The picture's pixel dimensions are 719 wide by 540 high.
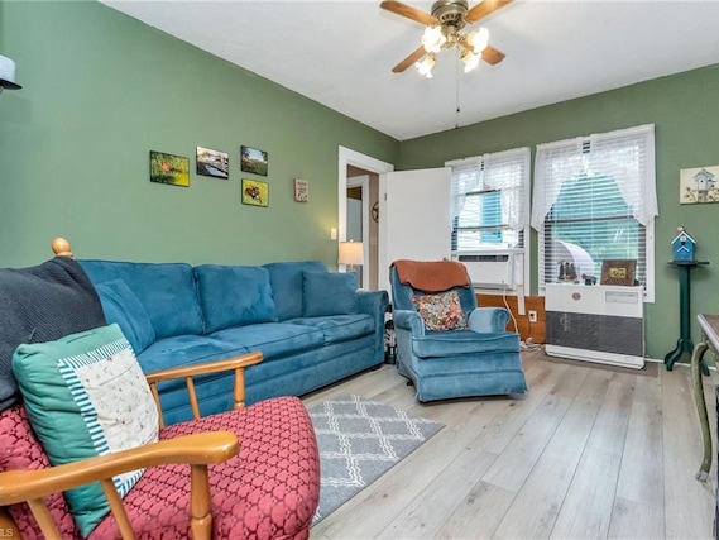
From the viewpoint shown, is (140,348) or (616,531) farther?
(140,348)

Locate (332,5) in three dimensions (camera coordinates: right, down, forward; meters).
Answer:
(-0.17, -1.71, 2.31)

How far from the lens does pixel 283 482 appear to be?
838mm

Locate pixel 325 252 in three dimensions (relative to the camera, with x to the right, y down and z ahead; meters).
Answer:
(-0.37, -0.19, 3.91)

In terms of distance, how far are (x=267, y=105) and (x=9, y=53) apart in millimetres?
1739

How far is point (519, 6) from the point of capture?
2.28 meters

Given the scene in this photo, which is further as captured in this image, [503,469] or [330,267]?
[330,267]

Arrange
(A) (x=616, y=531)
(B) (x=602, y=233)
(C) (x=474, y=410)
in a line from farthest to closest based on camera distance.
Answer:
(B) (x=602, y=233)
(C) (x=474, y=410)
(A) (x=616, y=531)

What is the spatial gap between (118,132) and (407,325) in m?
2.34

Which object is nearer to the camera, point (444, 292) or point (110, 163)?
point (110, 163)

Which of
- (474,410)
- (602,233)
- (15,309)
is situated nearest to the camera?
(15,309)

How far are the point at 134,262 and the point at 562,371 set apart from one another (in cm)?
345

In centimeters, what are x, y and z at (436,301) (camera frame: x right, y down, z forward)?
(64, 26, 294)

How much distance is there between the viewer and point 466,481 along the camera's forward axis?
60.7 inches

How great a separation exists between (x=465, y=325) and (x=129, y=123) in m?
2.86

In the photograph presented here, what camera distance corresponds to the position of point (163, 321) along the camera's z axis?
2.22 metres

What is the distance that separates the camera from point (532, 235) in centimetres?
392

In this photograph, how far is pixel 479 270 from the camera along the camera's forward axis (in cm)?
417

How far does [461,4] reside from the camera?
1.92 meters

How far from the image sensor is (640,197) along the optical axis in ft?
10.8

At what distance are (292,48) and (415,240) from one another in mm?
2542

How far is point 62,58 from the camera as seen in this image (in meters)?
2.15

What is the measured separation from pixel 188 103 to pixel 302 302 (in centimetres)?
180
